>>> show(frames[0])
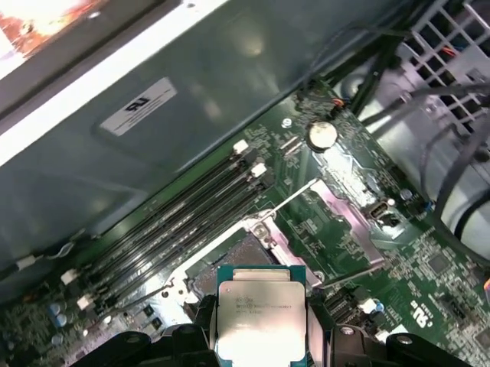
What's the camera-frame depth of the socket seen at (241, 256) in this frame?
About 216 mm
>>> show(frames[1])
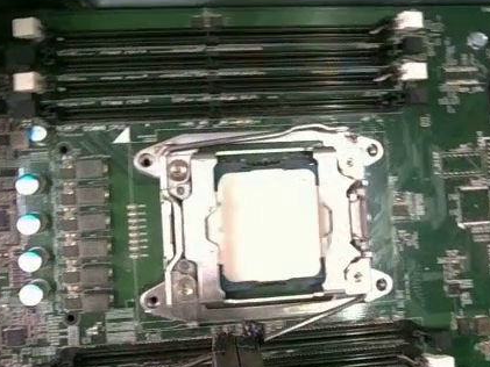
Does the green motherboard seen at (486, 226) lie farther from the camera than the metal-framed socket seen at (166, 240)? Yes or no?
Yes
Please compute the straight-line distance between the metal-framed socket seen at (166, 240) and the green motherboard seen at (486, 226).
About 139 mm
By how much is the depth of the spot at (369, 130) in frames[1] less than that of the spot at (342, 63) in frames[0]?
46 mm
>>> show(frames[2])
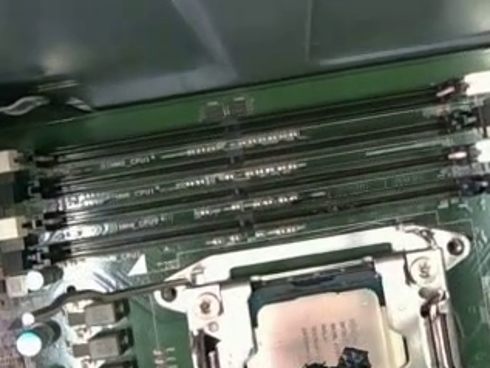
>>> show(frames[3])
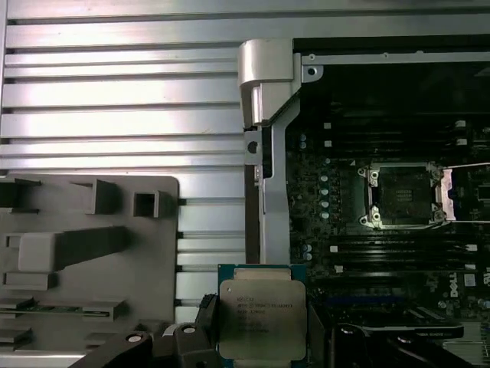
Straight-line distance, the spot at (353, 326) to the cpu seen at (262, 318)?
About 48 mm
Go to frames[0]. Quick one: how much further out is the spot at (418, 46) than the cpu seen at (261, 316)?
About 70 mm
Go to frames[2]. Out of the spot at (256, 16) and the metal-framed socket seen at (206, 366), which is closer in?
The spot at (256, 16)
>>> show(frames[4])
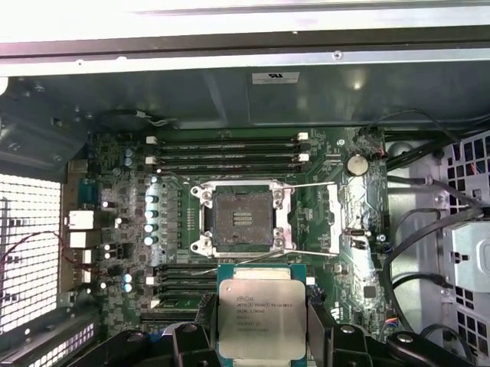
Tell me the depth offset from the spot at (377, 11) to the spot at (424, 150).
About 148 mm
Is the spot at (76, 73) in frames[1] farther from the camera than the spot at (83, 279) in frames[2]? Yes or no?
No
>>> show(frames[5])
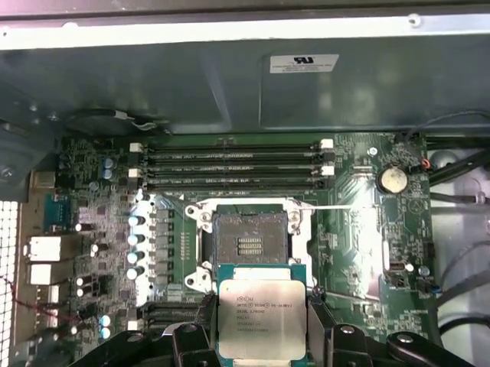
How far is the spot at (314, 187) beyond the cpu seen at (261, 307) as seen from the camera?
About 93 mm
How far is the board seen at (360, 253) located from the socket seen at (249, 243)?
About 88 mm
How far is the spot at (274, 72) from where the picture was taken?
About 148 mm
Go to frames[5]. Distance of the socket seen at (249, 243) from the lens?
About 240 mm
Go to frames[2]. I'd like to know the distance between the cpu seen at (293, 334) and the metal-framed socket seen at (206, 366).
About 30 mm
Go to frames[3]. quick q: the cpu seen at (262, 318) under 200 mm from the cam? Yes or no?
Yes
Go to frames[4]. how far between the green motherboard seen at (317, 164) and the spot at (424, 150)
About 111 mm
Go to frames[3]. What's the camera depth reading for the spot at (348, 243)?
About 339 mm
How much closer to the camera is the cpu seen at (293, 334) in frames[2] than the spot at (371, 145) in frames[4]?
108 mm
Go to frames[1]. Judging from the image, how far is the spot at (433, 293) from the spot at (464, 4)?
About 129 mm
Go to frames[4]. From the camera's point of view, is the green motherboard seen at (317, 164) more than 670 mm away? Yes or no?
No
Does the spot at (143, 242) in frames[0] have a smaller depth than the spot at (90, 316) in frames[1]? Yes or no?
No
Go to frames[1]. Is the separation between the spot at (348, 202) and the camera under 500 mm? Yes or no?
Yes
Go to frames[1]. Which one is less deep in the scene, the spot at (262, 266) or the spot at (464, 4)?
The spot at (262, 266)
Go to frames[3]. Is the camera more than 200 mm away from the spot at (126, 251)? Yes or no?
Yes
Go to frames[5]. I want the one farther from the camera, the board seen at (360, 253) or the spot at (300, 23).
The board seen at (360, 253)
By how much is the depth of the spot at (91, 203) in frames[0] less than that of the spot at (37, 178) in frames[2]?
33 mm
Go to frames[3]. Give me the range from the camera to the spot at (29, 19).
About 397 mm
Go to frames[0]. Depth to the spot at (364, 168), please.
About 223 mm
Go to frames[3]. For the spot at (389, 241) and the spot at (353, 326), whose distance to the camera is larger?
The spot at (389, 241)
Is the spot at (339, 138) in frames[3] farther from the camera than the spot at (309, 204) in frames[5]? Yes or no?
Yes
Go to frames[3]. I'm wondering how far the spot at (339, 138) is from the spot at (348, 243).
About 121 mm
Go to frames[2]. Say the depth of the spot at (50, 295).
About 211 mm
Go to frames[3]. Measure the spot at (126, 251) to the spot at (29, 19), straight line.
About 332 mm
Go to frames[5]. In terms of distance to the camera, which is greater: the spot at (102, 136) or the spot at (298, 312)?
The spot at (102, 136)
